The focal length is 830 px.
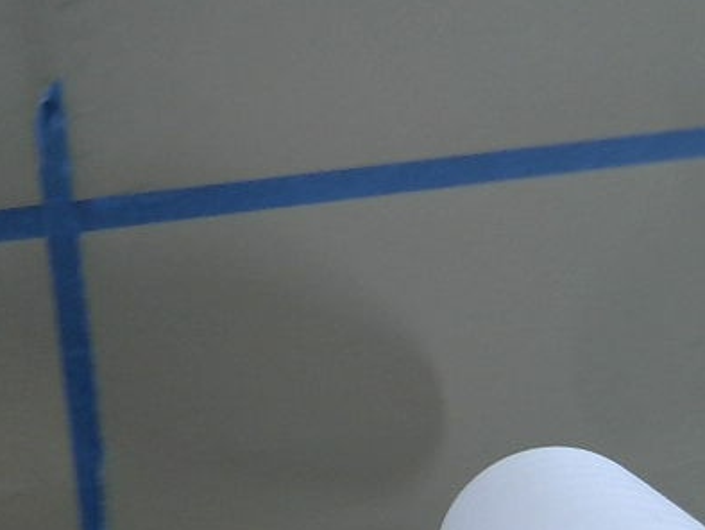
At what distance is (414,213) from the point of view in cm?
27.3

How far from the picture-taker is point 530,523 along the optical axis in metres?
0.175

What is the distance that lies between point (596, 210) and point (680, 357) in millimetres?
58

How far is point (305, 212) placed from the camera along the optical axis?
271 mm

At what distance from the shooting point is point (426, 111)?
0.273 metres

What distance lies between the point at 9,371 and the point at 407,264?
5.13 inches

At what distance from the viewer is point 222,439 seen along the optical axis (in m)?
0.270

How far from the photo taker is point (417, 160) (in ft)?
0.897

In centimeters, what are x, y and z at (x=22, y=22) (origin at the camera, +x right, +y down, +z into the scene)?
(-10.2, -7.5, 26.6)

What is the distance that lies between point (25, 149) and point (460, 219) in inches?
5.49

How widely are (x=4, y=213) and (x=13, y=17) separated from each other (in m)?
0.061

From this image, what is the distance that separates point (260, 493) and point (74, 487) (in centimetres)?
5.9

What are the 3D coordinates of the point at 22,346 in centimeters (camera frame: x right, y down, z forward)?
(-10.4, 2.6, 26.7)

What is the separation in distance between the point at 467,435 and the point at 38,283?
0.480 ft

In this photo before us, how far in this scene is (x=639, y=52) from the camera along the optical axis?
0.277m

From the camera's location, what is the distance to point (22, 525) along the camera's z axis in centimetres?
26.7

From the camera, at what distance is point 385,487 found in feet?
0.897

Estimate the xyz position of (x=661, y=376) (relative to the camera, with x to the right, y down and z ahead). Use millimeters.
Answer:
(105, 38, 278)
